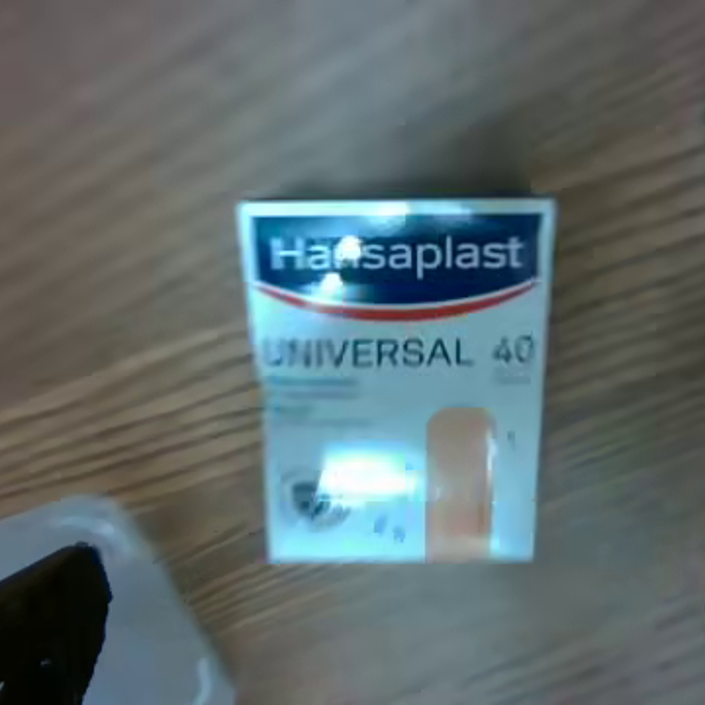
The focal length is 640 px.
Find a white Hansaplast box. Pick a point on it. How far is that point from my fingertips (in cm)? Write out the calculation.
Where the fingertips would meet: pixel (398, 583), depth ≈ 9.5 cm
White Hansaplast box: pixel (398, 284), depth ≈ 16.3 cm
Ahead = object depth − fingertip depth = 16.3 − 9.5 = 6.8 cm
Right of the fingertips ≈ 0.0 cm
Down from the fingertips ≈ -5.1 cm
Distance = √(ahead² + right² + down²) = √(6.8² + 0.0² + (-5.1)²) = 8.5 cm
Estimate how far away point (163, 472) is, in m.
0.227
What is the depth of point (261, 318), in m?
0.166
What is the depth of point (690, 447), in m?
0.214
